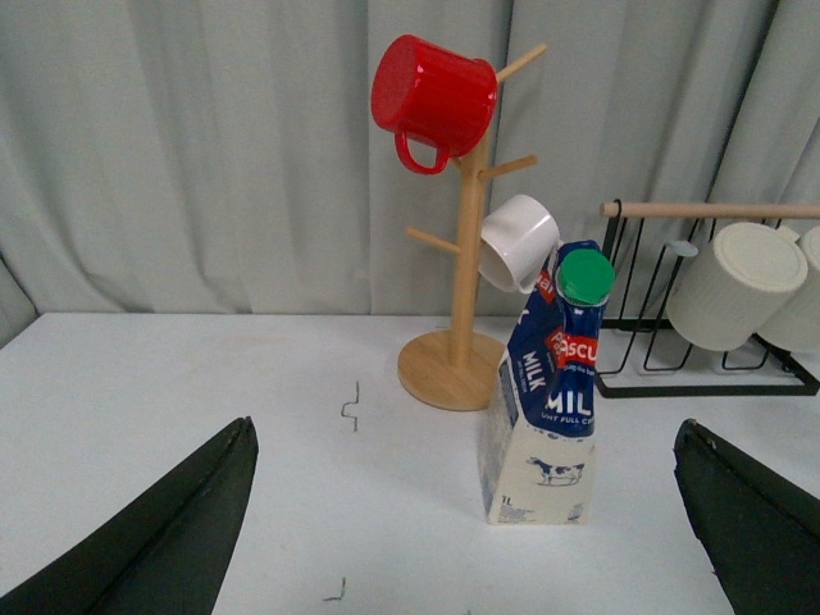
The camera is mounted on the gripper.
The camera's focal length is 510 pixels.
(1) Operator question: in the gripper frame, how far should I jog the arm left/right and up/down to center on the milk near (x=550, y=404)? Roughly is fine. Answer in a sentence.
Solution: The in-plane displacement from the gripper axis to the milk near (x=550, y=404) amounts to 75 mm right and 128 mm down.
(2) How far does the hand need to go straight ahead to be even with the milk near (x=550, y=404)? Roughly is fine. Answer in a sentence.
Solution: In the gripper's forward direction, the gap from the tips to the milk near (x=550, y=404) measures 159 mm.
